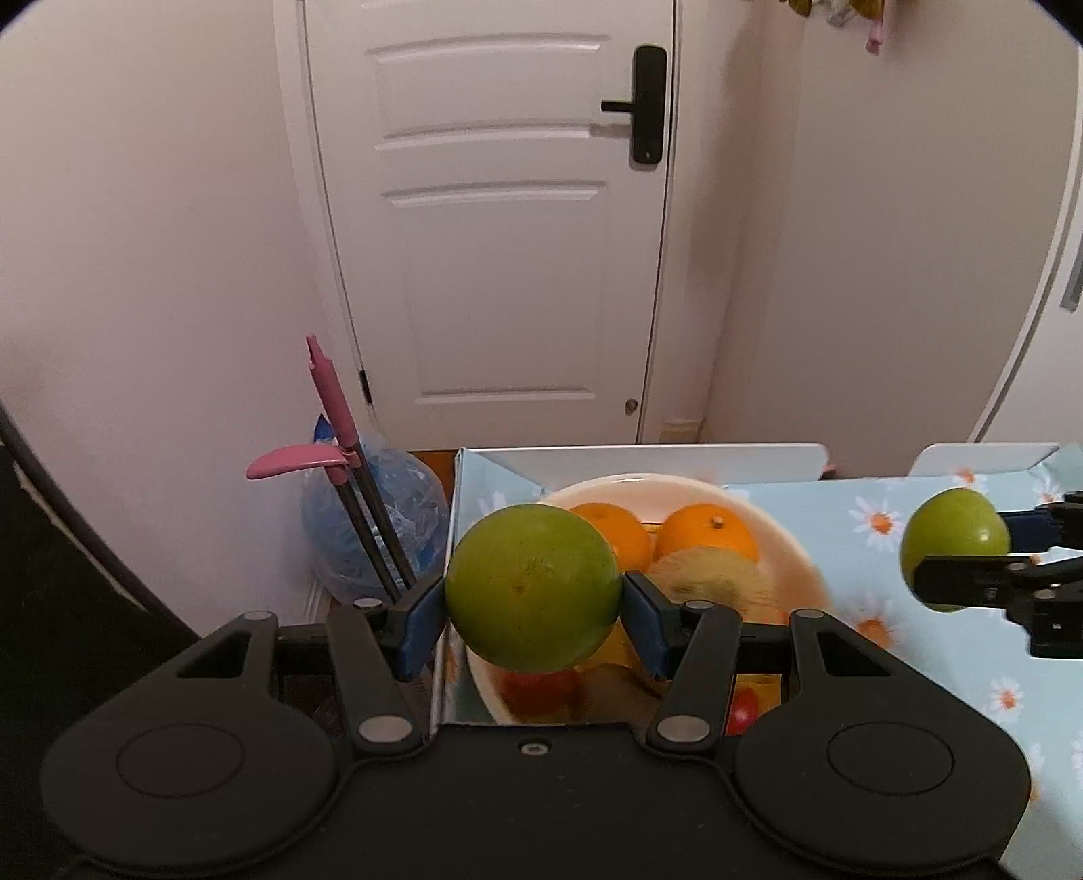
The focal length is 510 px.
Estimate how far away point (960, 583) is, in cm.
13.0
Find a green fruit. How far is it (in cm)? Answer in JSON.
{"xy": [532, 587], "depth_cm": 12.5}
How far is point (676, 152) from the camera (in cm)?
89.5
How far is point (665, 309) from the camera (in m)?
1.179
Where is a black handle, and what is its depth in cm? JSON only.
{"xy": [648, 62], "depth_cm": 74.7}
